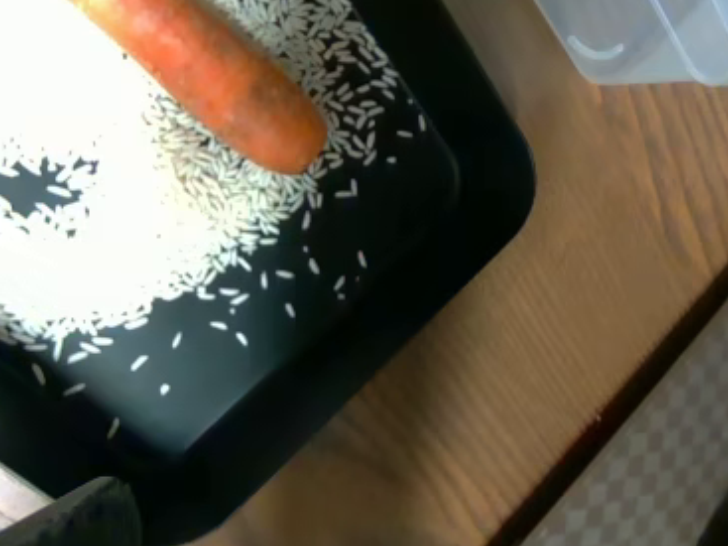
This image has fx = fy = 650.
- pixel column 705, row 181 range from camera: 13 in.
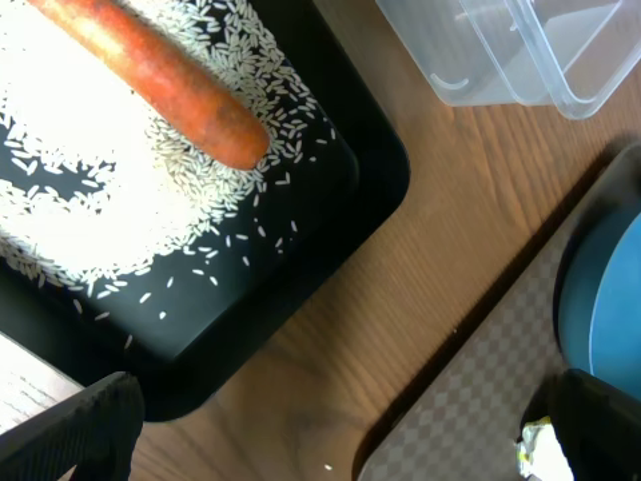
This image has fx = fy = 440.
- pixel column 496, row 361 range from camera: 13 in.
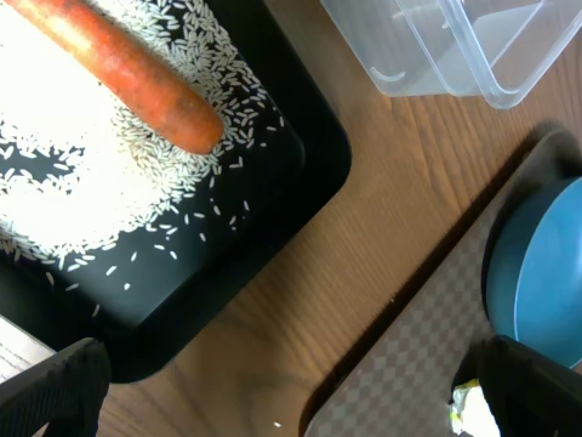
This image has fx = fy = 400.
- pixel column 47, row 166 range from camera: 8 in.
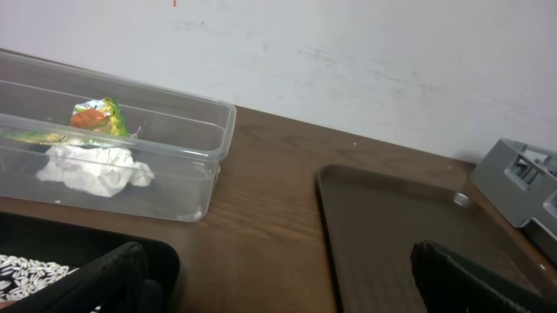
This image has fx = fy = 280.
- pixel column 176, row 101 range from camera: 14 in.
